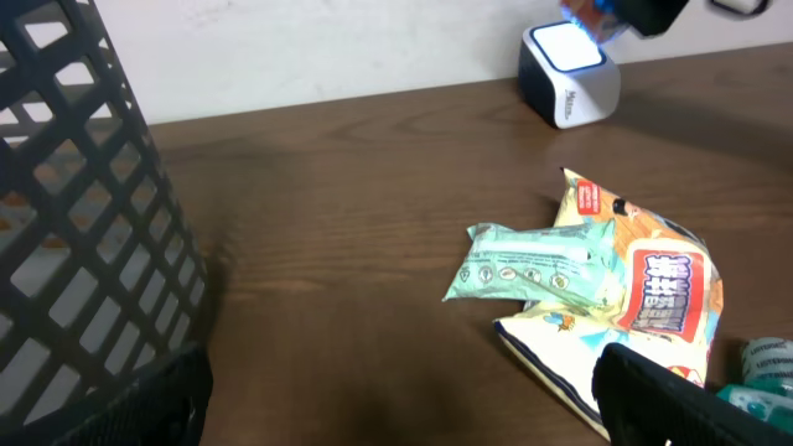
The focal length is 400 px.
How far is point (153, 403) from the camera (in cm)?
7.8
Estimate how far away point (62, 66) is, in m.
0.171
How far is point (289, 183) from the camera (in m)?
0.459
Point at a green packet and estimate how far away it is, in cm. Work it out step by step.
Pixel: (547, 265)
Edges: (461, 267), (612, 262)
Span in pixels = sqrt((612 - 461)**2 + (267 - 262)**2) = 151 px
Physical span ~ 10.5 cm
Distance = focal length * physical span / span in pixels = 400 * 10.5 / 151 = 27.8 cm
